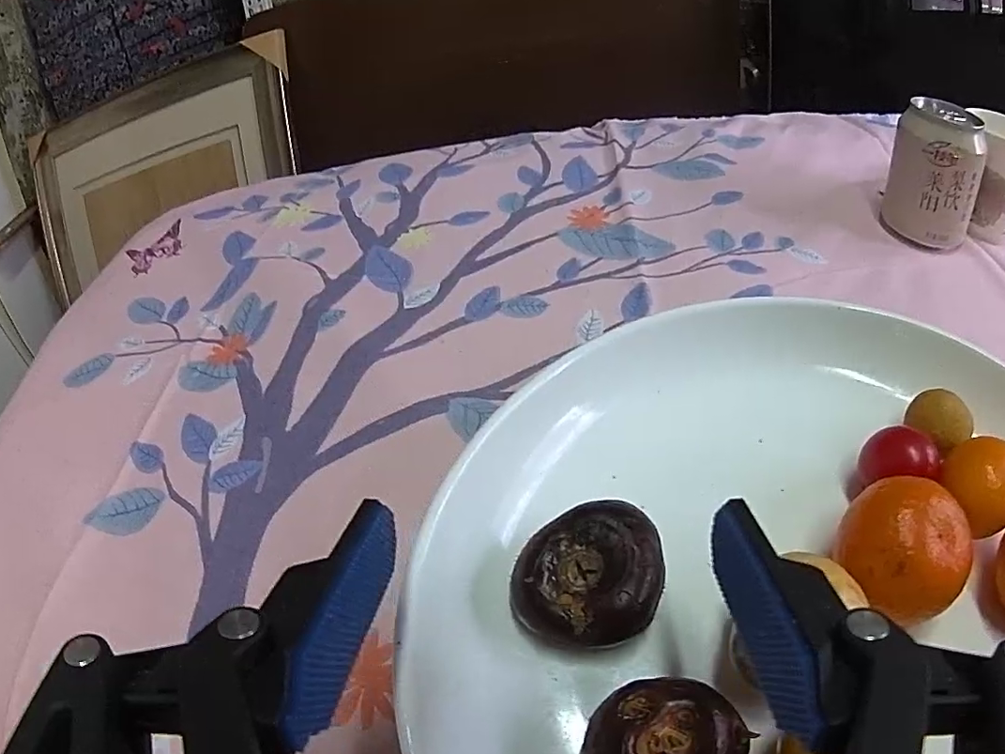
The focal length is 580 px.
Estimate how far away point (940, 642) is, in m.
0.139
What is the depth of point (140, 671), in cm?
6.3
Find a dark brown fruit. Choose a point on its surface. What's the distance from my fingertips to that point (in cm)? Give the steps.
Where the fingertips would meet: pixel (550, 517), depth: about 13.1 cm
Dark brown fruit: pixel (586, 575), depth: about 15.2 cm
Forward = object depth - fingertip depth = 15.2 - 13.1 = 2.1 cm
Right of the fingertips: about 1.0 cm
Down from the fingertips: about 2.3 cm
Distance = sqrt(forward^2 + right^2 + down^2) = sqrt(2.1^2 + 1.0^2 + 2.3^2) = 3.3 cm
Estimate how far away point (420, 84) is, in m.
0.906
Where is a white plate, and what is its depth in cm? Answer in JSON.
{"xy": [711, 368], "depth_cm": 22.1}
